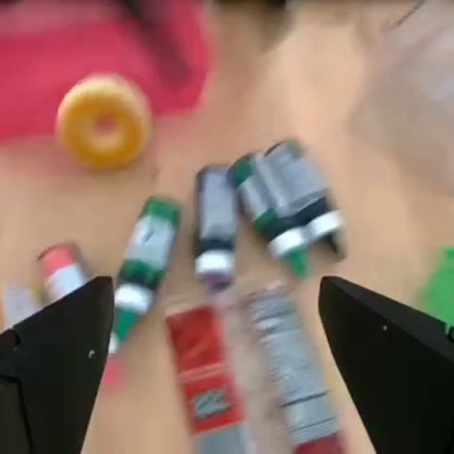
From this photo, how wide is the green bottle at [148, 256]? Tell me briefly. -> Something like 3.3 cm.
depth from camera for the green bottle at [148, 256]
Tell me briefly. -> Depth: 32.3 cm.
I'd like the real length of the green bottle at [148, 256], please. Answer in a sentence. -> I'd say 12.9 cm.
